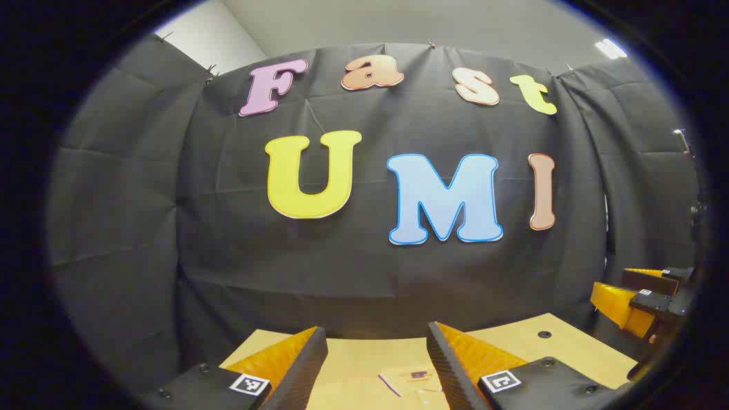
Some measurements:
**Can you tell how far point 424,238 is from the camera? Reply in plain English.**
The camera is 62.7 cm from point 424,238.

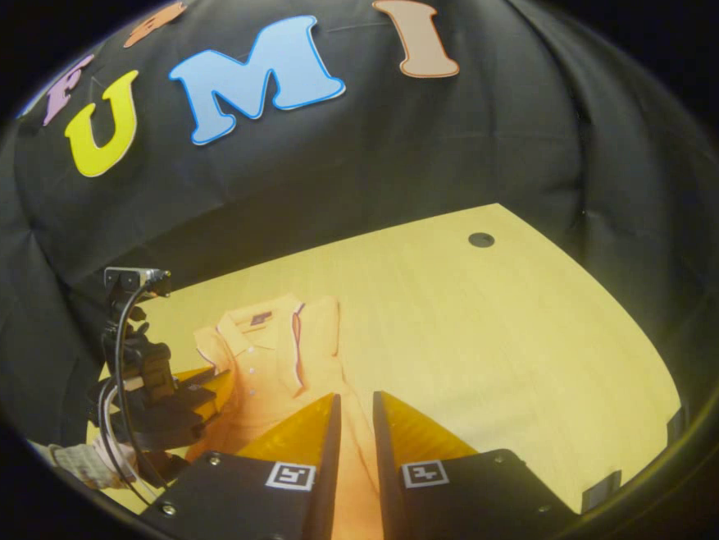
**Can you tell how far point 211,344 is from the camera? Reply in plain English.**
The camera is 39.6 cm from point 211,344.

